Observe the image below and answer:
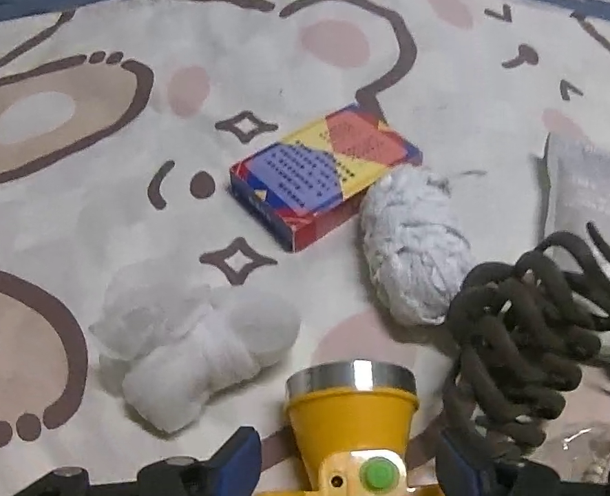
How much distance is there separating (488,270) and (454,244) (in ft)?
0.068

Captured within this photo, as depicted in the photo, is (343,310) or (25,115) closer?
(343,310)

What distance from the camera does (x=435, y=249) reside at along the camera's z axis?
0.211 m

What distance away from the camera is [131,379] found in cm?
18.2

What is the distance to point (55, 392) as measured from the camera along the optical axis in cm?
20.4

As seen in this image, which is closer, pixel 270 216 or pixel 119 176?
pixel 270 216

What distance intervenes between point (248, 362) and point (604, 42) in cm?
40.4

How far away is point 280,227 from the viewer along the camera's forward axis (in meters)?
0.259

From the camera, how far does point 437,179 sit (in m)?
0.243

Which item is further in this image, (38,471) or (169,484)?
(38,471)

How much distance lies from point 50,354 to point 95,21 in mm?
282

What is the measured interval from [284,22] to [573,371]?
11.81 inches

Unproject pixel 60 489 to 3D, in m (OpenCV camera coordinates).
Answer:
(-0.048, 0.044, 0.082)

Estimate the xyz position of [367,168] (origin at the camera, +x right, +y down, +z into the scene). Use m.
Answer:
(0.033, -0.043, 0.272)

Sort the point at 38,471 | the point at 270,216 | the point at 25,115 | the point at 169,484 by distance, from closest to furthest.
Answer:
the point at 169,484 < the point at 38,471 < the point at 270,216 < the point at 25,115

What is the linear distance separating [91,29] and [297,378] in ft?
1.091

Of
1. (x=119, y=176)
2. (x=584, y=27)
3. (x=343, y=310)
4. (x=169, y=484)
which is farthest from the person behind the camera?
(x=584, y=27)

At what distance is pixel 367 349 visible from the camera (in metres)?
0.221

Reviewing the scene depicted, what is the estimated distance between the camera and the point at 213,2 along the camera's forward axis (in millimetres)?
366

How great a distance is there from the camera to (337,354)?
220 millimetres

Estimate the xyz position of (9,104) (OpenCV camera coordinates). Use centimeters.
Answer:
(-21.5, -11.1, 32.0)

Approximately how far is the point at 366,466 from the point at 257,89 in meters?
0.252

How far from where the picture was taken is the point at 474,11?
0.366 meters
